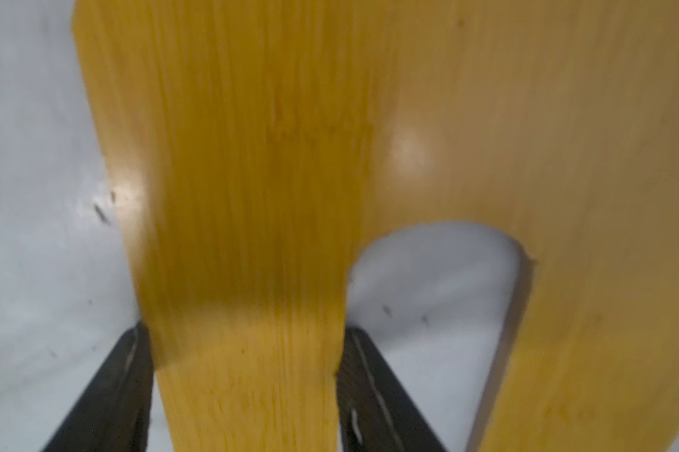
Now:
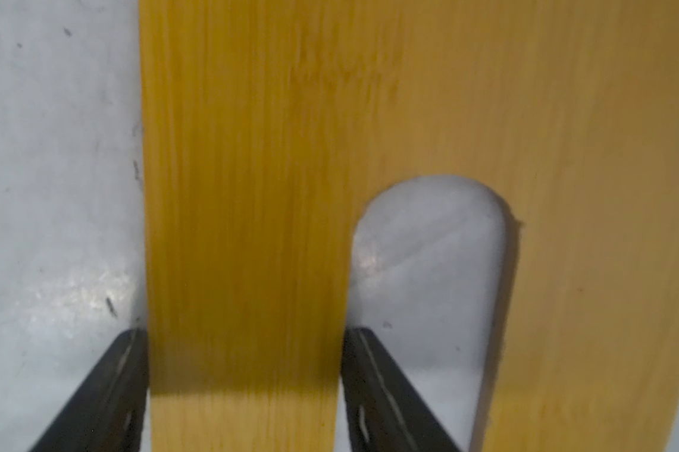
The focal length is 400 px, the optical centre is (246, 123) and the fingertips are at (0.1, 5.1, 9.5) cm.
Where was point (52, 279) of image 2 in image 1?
[32, 189]
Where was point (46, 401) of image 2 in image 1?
[55, 307]
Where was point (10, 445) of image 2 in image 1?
[30, 345]
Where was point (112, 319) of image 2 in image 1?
[105, 227]
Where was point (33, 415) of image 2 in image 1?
[44, 320]
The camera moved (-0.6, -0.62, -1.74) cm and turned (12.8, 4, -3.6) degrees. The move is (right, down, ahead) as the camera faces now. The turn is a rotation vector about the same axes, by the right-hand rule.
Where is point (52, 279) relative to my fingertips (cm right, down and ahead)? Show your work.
In image 1: (32, 189)
Lens distortion: small
With the camera's turn undone = (32, 189) rotated by (-12.8, -4, 3.6) degrees = (-28, 275)
Disparity in x = -28 − 52 = -80 px
Pixels from centre = -28 − 246 = -274 px
Depth = (focal length × move right − pixels from centre × move ahead) / disparity = (400 × (-0.6) − (-274) × (-1.74)) / (-80) = (-240 − 476.76) / (-80) = -716.76 / (-80) = 9.0 cm
Right of the camera ≈ -4.4 cm
Down from the camera ≈ 3.3 cm
Offset = (right, down, depth) − fingertips = (-4.4, 3.3, 9.0) − (0.1, 5.1, 9.5) = (-4.5, -1.8, -0.5) cm
Would closing now pinch that exact spot? no
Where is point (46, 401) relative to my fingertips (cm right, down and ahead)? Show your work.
In image 1: (55, 307)
Lens distortion: small
With the camera's turn undone = (55, 307) rotated by (-12.8, -4, 3.6) degrees = (-28, 424)
Disparity in x = -28 − 46 = -74 px
Pixels from centre = -28 − 246 = -274 px
Depth = (focal length × move right − pixels from centre × move ahead) / disparity = (400 × (-0.6) − (-274) × (-1.74)) / (-74) = (-240 − 476.76) / (-74) = -716.76 / (-74) = 9.7 cm
Right of the camera ≈ -4.9 cm
Down from the camera ≈ 6.3 cm
Offset = (right, down, depth) − fingertips = (-4.9, 6.3, 9.7) − (0.1, 5.1, 9.5) = (-5.0, 1.2, 0.2) cm
Would closing now pinch that exact spot? maybe
